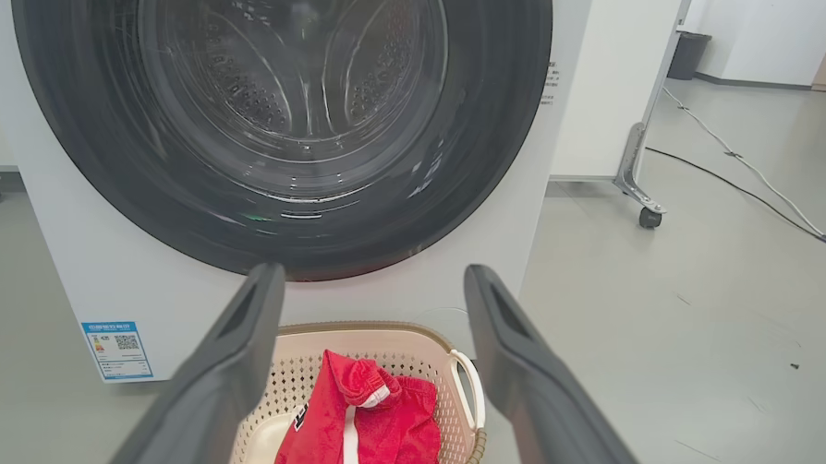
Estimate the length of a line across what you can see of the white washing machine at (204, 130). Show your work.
Actual size ≈ 57.2 cm
Edges: (6, 130), (557, 130)
Size in pixels = 557 − 6 = 551 px
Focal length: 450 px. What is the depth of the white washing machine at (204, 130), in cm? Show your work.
Distance from the camera = focal length × actual size ÷ size in pixels = 450 × 57.2 ÷ 551 = 46.7 cm
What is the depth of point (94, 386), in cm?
64.1
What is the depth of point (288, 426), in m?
0.598
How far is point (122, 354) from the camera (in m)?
0.589
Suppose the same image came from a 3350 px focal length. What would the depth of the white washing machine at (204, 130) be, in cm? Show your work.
Distance from the camera = focal length × actual size ÷ size in pixels = 3350 × 57.2 ÷ 551 = 347.8 cm
